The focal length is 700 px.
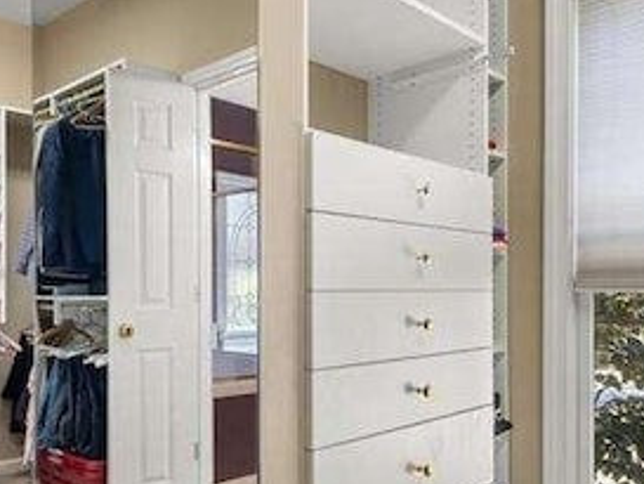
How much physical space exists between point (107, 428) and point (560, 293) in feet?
4.89

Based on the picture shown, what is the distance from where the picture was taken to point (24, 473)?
3694mm

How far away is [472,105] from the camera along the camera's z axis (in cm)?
220

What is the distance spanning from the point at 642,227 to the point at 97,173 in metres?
1.59

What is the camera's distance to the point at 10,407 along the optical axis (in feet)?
12.5

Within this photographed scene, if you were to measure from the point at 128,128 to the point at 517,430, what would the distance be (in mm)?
1615

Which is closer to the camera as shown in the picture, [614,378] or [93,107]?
[93,107]

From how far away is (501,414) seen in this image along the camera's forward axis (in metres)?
2.39

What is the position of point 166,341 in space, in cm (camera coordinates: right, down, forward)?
(-36, 23, 157)

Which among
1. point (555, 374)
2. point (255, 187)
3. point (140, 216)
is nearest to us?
point (255, 187)

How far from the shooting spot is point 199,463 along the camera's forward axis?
4.79 ft

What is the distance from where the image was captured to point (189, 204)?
1538 millimetres

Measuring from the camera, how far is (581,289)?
2316 millimetres

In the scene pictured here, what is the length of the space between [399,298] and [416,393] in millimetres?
234

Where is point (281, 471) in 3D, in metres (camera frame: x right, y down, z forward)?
(-0.08, 0.45, 1.34)

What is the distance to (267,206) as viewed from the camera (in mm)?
1388

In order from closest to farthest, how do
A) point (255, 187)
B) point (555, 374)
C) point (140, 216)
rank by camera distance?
1. point (255, 187)
2. point (140, 216)
3. point (555, 374)

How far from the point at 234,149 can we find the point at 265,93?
123 mm

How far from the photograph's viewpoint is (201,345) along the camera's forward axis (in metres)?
1.48

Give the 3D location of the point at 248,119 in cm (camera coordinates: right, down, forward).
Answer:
(-15, -23, 141)

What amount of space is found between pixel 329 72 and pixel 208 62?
2.14 feet

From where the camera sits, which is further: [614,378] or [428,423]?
[614,378]
